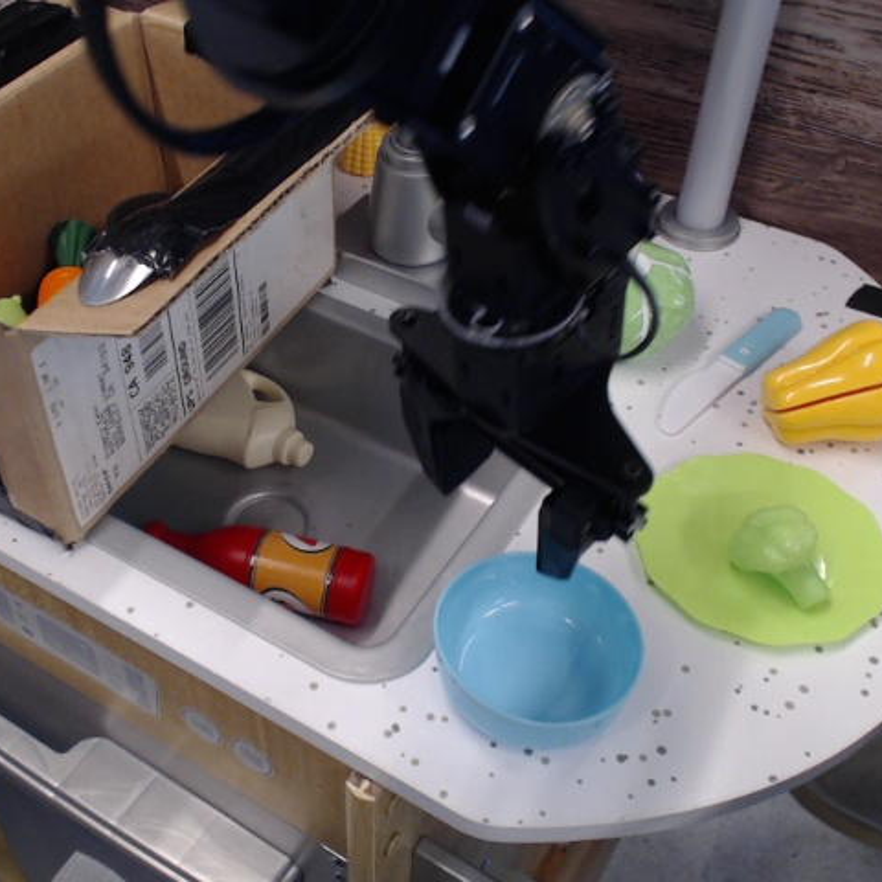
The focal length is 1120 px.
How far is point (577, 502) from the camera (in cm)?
33.0
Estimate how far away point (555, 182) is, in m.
0.244
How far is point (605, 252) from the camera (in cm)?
28.2
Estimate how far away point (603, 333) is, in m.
0.326
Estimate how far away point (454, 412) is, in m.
0.367
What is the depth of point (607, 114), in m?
0.245
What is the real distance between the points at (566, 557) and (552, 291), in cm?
9.7
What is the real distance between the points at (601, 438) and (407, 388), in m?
0.070
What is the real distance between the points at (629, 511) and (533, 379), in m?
0.051
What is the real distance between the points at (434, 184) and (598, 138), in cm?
5.1
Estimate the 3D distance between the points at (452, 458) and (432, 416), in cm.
3.2
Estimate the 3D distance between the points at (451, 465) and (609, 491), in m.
0.075
